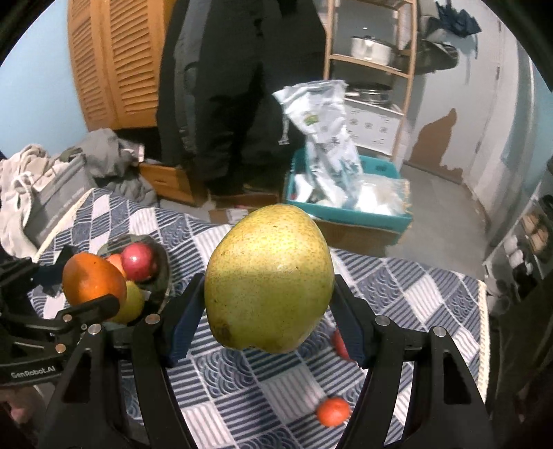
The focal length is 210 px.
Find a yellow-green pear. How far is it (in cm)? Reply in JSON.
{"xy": [270, 280], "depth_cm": 8.0}
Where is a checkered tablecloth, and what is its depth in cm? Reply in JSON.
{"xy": [249, 387], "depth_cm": 23.6}
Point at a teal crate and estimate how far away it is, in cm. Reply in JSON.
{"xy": [372, 218], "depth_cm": 49.1}
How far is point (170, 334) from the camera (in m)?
0.063
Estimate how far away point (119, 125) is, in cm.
76.1
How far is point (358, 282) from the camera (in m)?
0.344
